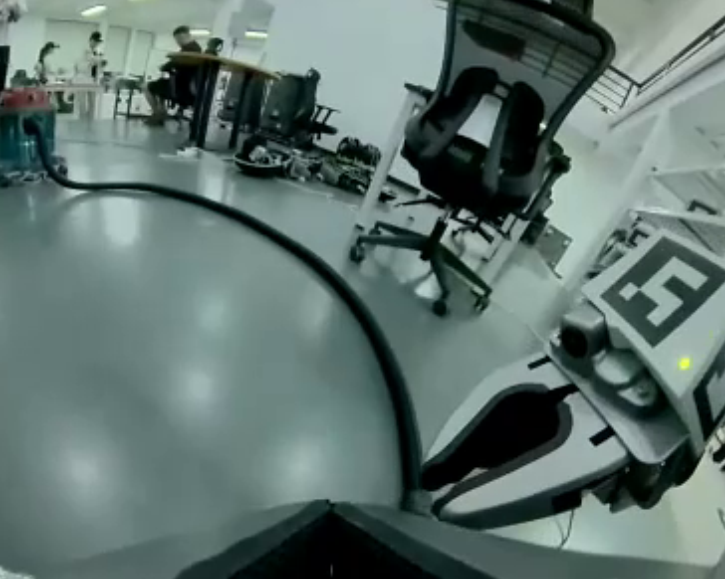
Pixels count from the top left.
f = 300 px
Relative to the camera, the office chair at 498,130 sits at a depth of 893 mm.
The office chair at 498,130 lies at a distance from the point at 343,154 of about 3956 mm.
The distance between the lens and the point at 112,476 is 279 mm.
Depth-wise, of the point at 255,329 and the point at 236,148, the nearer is the point at 255,329.
